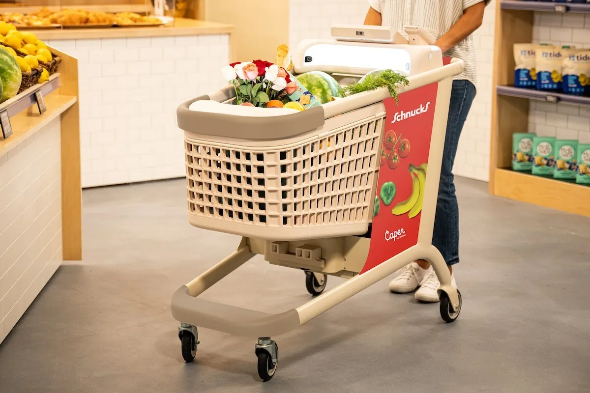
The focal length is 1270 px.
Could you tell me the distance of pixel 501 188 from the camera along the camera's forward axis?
918 cm

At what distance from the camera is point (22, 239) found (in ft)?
18.0

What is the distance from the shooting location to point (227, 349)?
4973 millimetres

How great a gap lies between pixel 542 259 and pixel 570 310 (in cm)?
118

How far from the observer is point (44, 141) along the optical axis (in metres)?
6.07

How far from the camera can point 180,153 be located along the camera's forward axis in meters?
10.1

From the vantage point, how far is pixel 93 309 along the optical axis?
18.6ft

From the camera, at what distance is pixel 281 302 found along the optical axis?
583 cm

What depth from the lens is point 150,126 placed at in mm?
9902

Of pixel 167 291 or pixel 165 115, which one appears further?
pixel 165 115

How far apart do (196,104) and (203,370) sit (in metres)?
1.05

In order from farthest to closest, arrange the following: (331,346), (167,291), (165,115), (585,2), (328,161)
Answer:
(165,115)
(585,2)
(167,291)
(331,346)
(328,161)

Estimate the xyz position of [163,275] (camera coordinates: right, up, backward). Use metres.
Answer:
(-0.66, -0.40, -6.43)

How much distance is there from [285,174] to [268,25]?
359 inches

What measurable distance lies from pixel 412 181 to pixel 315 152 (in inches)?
34.3

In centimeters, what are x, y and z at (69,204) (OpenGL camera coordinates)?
(-119, -4, -667)

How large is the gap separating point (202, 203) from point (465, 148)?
6189mm

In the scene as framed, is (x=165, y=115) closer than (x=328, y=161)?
No

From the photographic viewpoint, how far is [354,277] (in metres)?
4.66

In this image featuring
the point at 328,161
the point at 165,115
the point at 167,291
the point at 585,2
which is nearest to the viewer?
the point at 328,161

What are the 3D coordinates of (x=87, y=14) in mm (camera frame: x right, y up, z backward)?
(-1556, 1368, -9542)

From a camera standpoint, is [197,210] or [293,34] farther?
[293,34]

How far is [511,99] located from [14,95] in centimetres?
486
